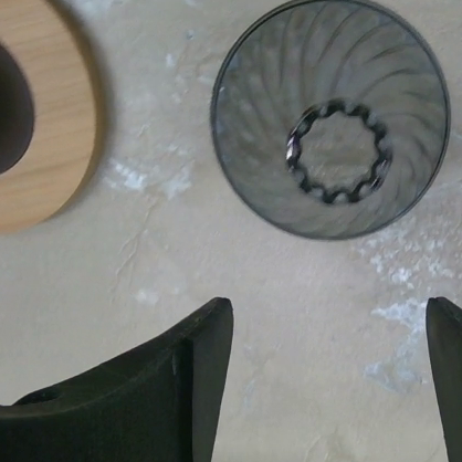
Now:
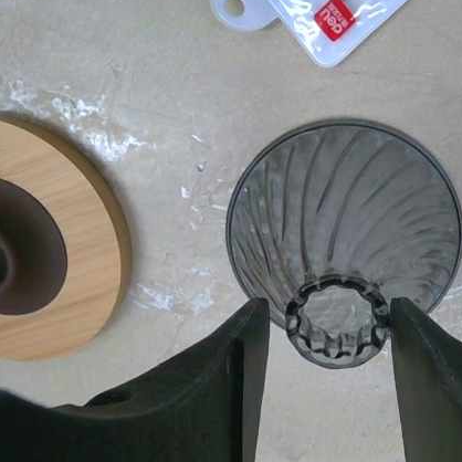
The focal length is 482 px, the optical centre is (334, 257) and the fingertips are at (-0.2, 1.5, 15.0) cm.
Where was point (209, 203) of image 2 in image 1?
[195, 75]
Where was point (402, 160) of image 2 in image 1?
[397, 45]
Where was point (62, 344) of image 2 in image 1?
[20, 217]
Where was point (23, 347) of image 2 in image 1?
out of view
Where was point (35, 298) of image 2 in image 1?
out of view
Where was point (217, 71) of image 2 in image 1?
out of view
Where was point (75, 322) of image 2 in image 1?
[37, 191]
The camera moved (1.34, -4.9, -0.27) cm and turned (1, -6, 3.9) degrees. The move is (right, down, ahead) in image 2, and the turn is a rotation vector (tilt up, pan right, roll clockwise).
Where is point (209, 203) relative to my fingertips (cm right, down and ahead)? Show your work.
Match in image 1: (195, 75)
Lens distortion: small
Without the rotation = (195, 75) rotated by (-1, 6, -3.9) degrees = (238, 97)
Shift in y = 97 − 203 = -106 px
Pixels from centre = 97 − 257 = -160 px
Depth = (focal length × move down − pixels from centre × move ahead) / shift = (482 × (-4.9) − (-160) × (-0.27)) / (-106) = (-2361.8 − 43.2) / (-106) = -2405 / (-106) = 22.7 cm
Right of the camera = (x − centre x) × depth / focal length = (209 − 334) × 22.7 / 482 = -5.9 cm
Down from the camera = (y − centre y) × depth / focal length = (203 − 257) × 22.7 / 482 = -2.5 cm
From the fingertips = (right, down, depth) − fingertips = (-5.9, -2.5, 22.7) − (-0.2, 1.5, 15.0) = (-5.7, -4.0, 7.7) cm
Between the fingers? no
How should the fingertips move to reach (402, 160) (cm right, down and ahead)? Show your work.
Match in image 1: (397, 45)
Lens distortion: small
Without the rotation = (397, 45) rotated by (-1, 6, -3.9) degrees = (434, 46)
Shift in y = 46 − 160 = -114 px
Pixels from centre = 46 − 257 = -211 px
Depth = (focal length × move down − pixels from centre × move ahead) / shift = (482 × (-4.9) − (-211) × (-0.27)) / (-114) = (-2361.8 − 56.97) / (-114) = -2418.77 / (-114) = 21.2 cm
Right of the camera = (x − centre x) × depth / focal length = (402 − 334) × 21.2 / 482 = 3.0 cm
Down from the camera = (y − centre y) × depth / focal length = (160 − 257) × 21.2 / 482 = -4.3 cm
From the fingertips = (right, down, depth) − fingertips = (3.0, -4.3, 21.2) − (-0.2, 1.5, 15.0) = (3.2, -5.8, 6.2) cm
Between the fingers? no
